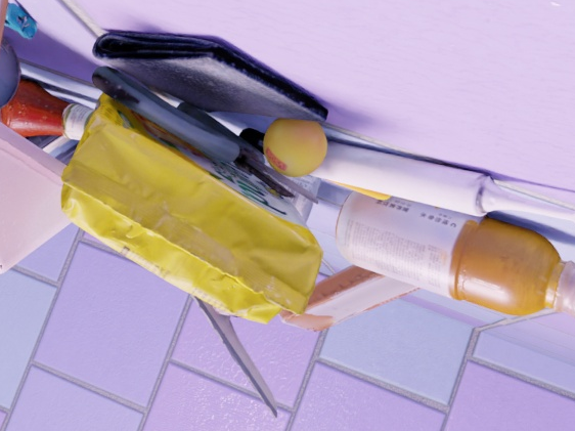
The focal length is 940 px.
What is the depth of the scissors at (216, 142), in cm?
62.2
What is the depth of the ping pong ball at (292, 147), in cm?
58.9
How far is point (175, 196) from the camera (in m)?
0.590
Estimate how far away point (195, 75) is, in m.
0.546
